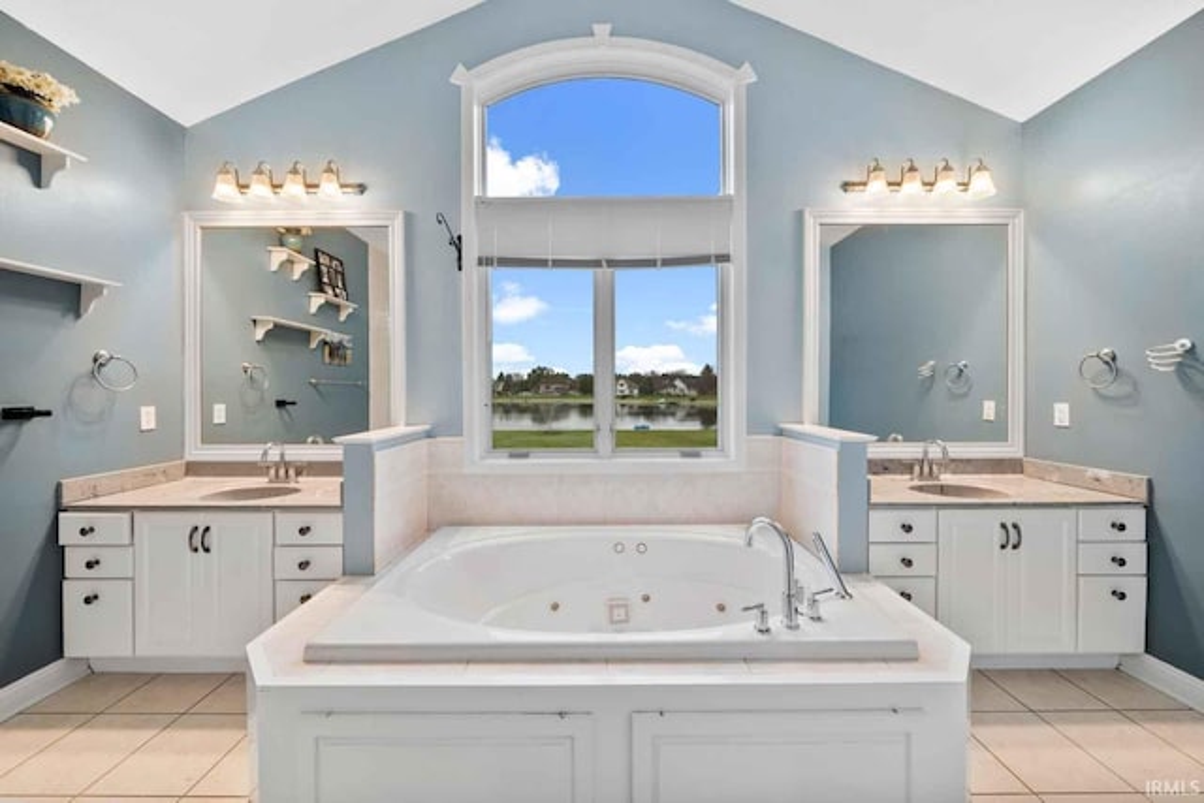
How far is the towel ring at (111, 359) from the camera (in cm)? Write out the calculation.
Edges: (90, 371), (138, 371)
Actual size ≈ 20.6 cm
Apparent size = 138 - 90 = 48 px
Focal length ≈ 610 px
Depth = focal length * actual size / apparent size = 610 * 20.6 / 48 = 261.8 cm
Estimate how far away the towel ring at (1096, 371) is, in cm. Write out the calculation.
Edges: (1099, 349), (1098, 391)
Actual size ≈ 17.9 cm
Apparent size = sqrt((1099 - 1098)^2 + (391 - 349)^2) = 42 px
Depth = focal length * actual size / apparent size = 610 * 17.9 / 42 = 260.0 cm
